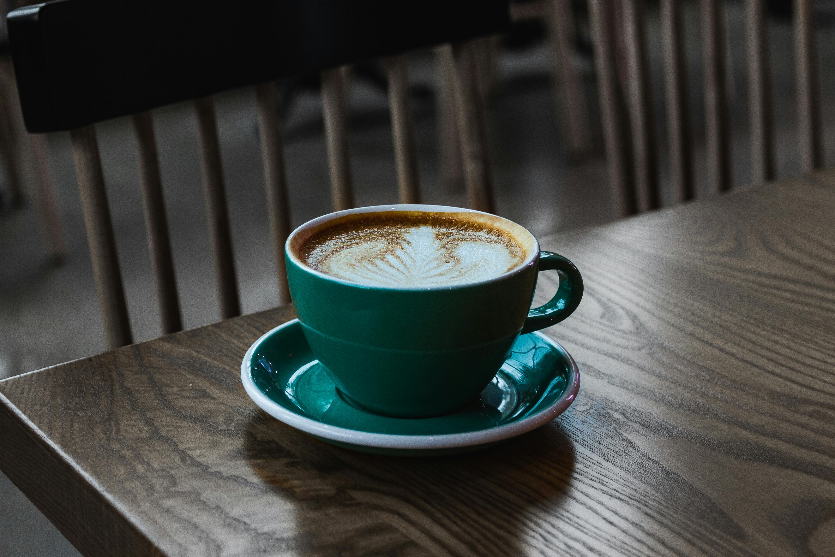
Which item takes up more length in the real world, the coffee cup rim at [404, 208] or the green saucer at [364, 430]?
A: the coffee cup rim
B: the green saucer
B
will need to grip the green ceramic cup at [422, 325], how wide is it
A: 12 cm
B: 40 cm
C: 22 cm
A
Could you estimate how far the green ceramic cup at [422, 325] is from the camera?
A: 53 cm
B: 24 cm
A
